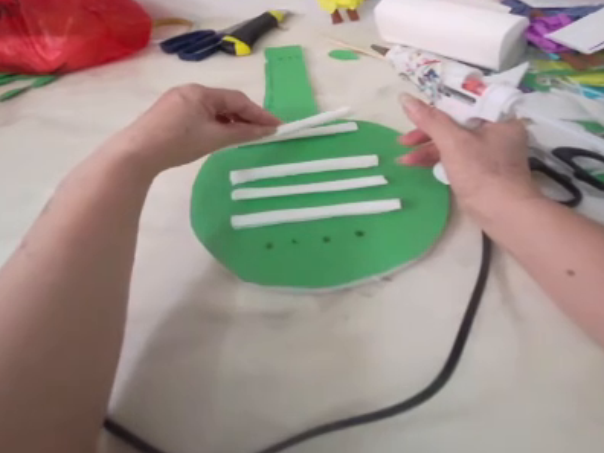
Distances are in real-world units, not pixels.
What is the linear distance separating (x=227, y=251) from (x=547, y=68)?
1.241 ft

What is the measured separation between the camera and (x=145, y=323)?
12.68 inches

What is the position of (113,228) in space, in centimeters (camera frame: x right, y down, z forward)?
(-9.8, 0.0, 26.9)

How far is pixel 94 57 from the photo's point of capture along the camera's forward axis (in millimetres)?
531

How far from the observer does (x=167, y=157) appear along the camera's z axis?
0.29 m

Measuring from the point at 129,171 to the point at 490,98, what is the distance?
0.21 m

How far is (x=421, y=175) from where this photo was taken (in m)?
0.35

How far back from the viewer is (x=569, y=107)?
1.258 feet

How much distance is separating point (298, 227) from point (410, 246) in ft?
0.24

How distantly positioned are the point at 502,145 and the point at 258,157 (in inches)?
7.54

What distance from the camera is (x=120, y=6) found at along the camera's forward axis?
0.52 metres

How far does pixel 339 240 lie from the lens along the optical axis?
0.34 meters

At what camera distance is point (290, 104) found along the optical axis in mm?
440

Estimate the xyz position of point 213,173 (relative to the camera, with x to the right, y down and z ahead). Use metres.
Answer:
(-0.070, -0.053, 0.383)

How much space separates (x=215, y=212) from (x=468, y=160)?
180 millimetres

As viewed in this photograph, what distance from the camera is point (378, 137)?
0.39m

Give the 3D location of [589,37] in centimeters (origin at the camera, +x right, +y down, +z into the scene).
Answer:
(25.9, -21.1, 37.3)
